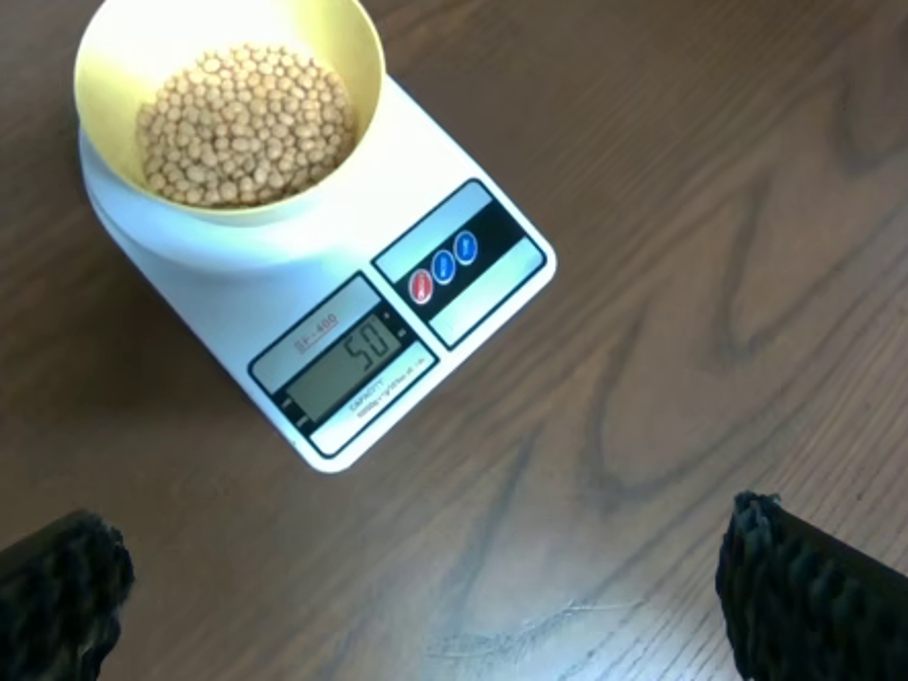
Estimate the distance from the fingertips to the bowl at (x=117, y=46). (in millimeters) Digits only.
255
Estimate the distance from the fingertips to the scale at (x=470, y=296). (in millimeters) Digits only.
224
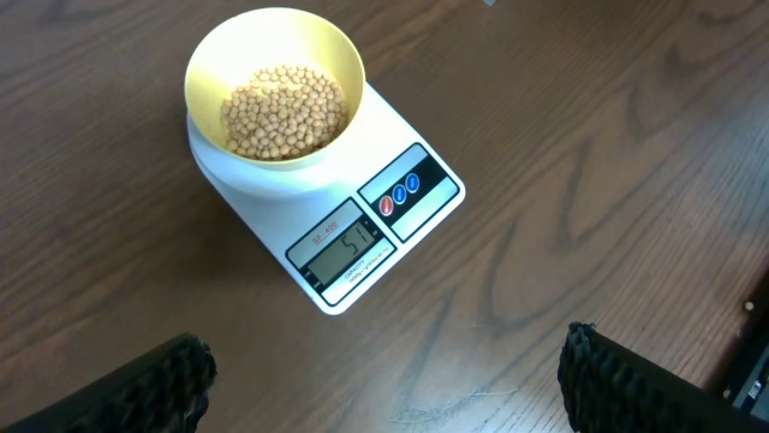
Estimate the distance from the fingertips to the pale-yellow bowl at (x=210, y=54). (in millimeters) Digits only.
257
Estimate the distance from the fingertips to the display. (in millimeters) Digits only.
208
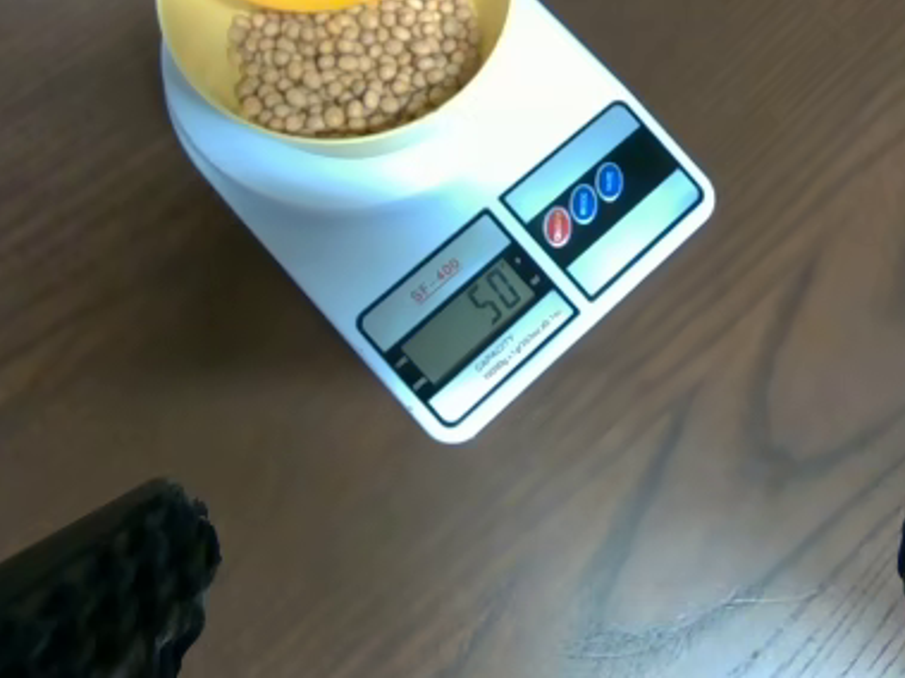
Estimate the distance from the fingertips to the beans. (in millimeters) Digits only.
228
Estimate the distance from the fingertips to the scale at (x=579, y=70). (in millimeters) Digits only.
257
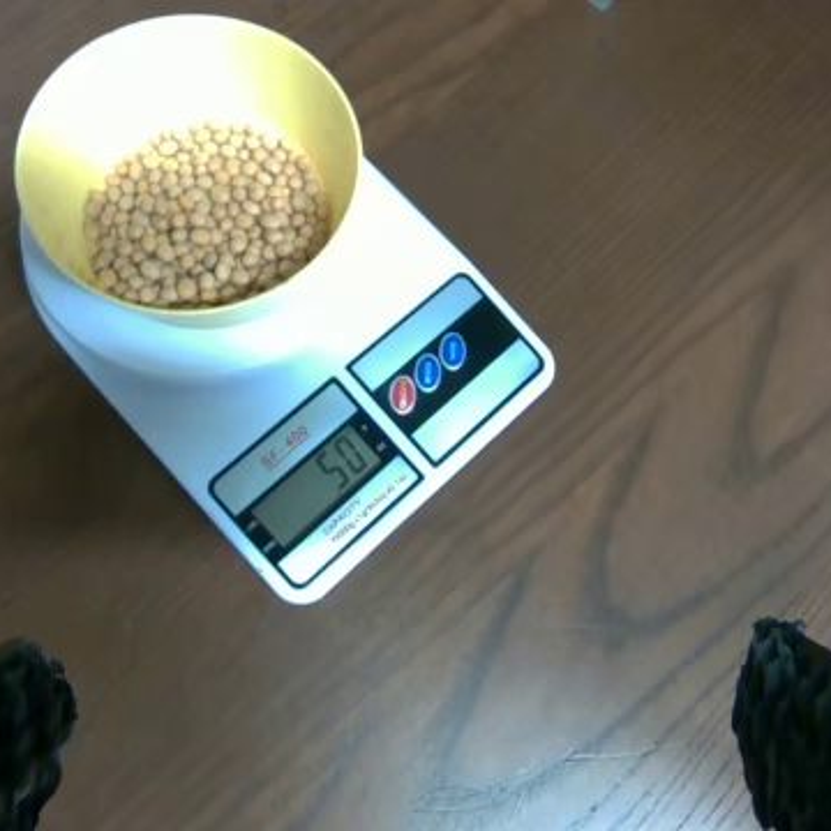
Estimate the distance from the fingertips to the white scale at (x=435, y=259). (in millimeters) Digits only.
253
